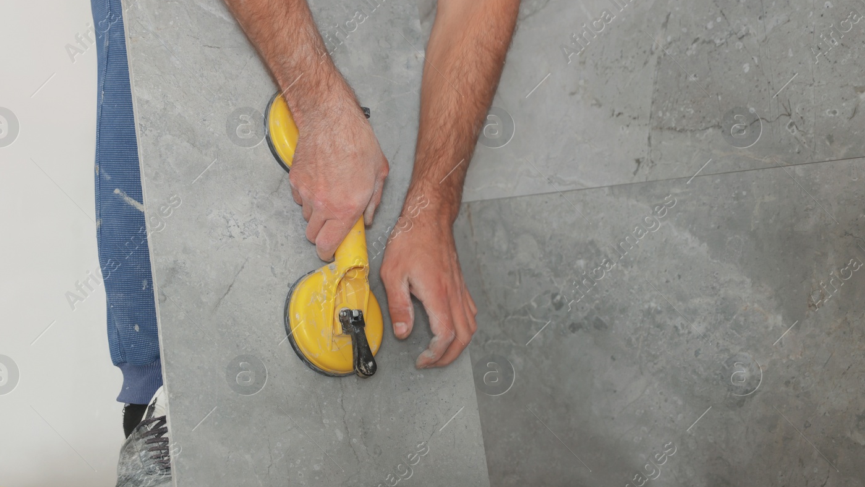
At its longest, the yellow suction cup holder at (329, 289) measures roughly 301 mm.
